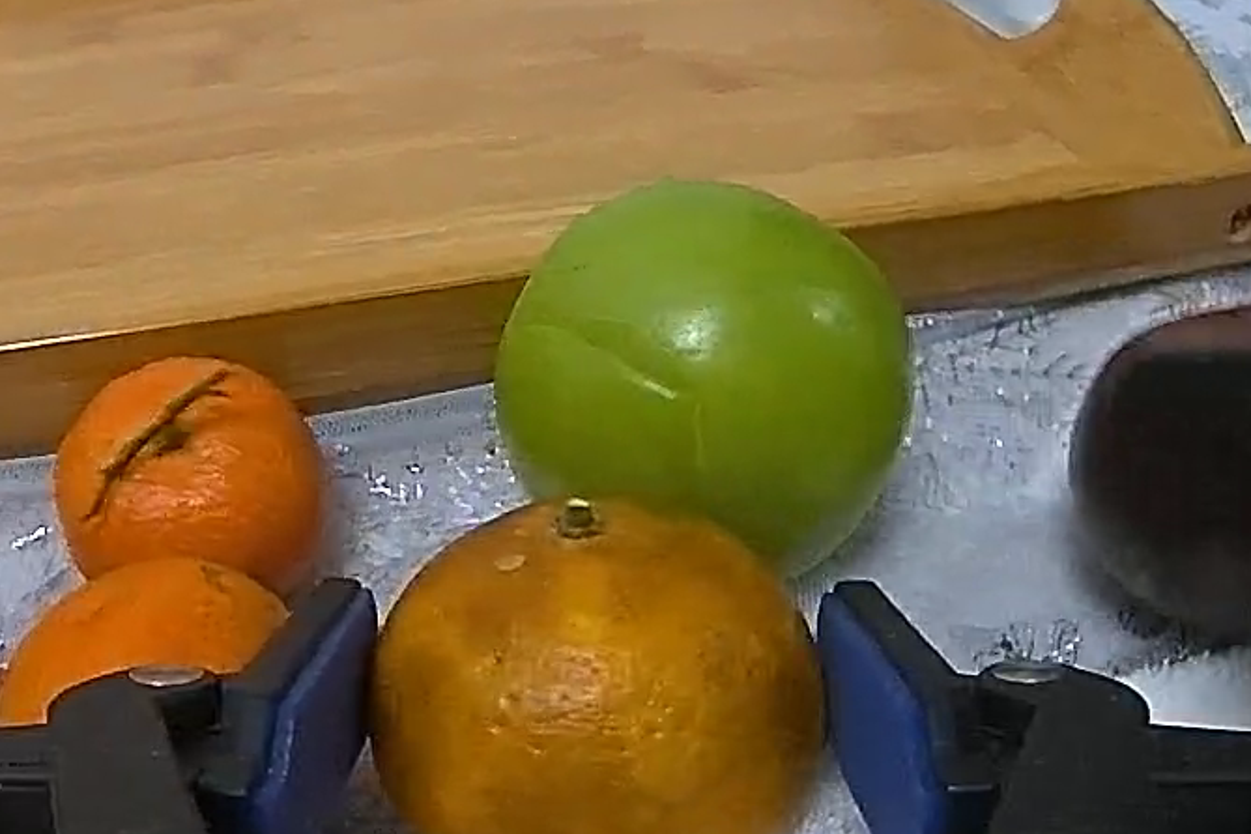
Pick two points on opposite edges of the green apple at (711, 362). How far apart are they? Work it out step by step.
True size ≈ 5.5 cm
Edge pixels: (516, 302), (906, 422)
Apparent size = √((906 − 516)² + (422 − 302)²) = 408 px
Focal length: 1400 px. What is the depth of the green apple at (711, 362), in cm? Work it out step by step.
Depth = focal length × true size / apparent size = 1400 × 5.5 / 408 = 18.9 cm
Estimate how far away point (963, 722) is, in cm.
10.5
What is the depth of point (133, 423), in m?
0.190
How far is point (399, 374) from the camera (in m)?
0.223
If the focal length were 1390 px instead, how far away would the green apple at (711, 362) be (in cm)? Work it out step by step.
Depth = focal length × true size / apparent size = 1390 × 5.5 / 408 = 18.7 cm
